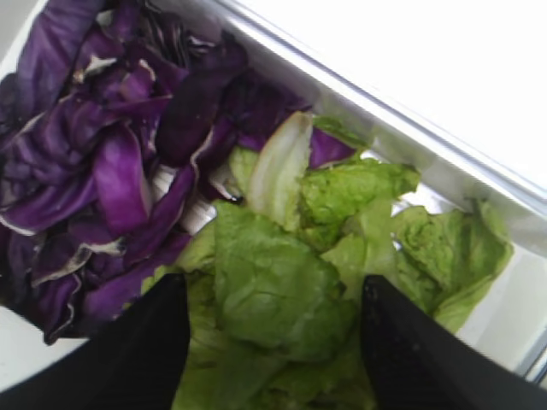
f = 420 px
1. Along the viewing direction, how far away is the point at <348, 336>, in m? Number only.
0.098
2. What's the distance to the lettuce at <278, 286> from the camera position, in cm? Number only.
12.1
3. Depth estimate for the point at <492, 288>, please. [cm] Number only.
14.5
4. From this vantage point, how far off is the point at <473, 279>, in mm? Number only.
129
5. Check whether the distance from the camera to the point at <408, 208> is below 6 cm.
No
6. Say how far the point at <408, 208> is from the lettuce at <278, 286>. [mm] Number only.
56
